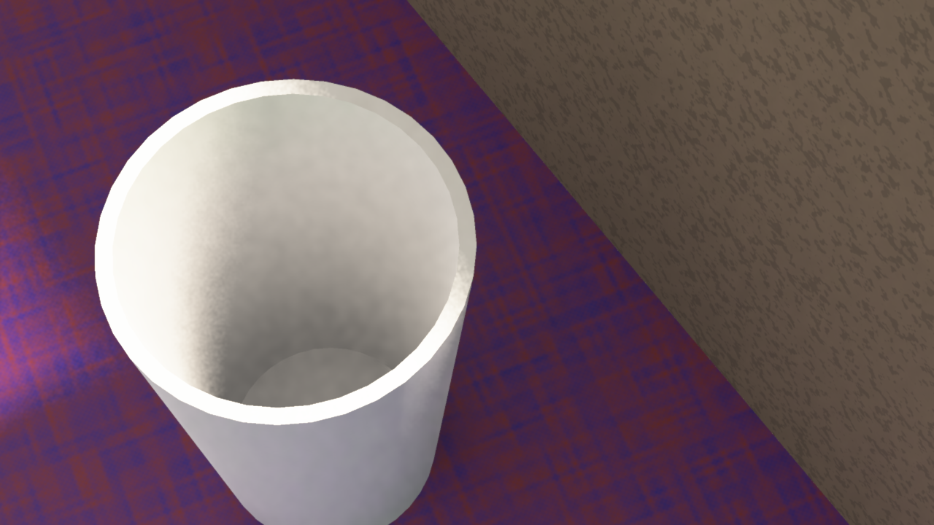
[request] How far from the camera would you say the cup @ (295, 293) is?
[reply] 0.434 meters
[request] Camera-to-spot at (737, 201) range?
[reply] 0.391 meters
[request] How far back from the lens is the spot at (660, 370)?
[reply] 0.457 meters
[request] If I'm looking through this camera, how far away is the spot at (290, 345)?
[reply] 0.451 meters
